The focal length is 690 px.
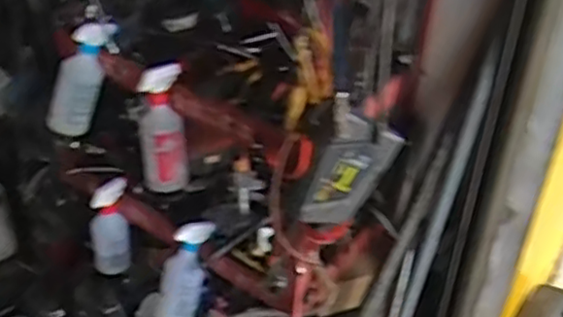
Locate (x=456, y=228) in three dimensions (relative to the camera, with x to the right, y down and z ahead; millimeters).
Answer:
(344, 138, 1346)

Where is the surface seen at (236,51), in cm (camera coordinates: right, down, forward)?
(-8.7, -20.7, 134.6)

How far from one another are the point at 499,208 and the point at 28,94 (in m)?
1.00

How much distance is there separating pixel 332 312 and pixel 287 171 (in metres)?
0.64

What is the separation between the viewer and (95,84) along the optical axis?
1.31 meters

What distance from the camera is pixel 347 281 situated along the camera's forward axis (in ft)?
5.05

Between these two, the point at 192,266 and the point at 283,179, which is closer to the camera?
the point at 283,179

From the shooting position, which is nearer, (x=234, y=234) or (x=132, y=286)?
(x=234, y=234)

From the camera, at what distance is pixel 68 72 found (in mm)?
1299

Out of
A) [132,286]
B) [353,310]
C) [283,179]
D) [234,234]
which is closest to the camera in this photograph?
[283,179]

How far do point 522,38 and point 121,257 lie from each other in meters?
0.96

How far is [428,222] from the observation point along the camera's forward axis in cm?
134.4

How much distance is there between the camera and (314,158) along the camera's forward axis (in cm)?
99.8

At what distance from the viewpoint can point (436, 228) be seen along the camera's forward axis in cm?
135.2

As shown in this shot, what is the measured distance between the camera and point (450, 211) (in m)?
1.31

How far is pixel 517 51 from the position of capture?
113.7 cm

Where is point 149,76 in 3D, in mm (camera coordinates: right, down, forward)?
(-227, -142, 1213)

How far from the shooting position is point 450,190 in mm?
1263

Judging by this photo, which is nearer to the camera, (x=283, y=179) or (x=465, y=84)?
(x=283, y=179)

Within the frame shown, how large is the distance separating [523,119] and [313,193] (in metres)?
0.48

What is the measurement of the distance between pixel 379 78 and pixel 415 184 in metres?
0.32

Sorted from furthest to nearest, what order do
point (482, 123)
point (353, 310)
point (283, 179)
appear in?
point (353, 310)
point (482, 123)
point (283, 179)

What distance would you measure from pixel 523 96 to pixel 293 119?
1.571 ft
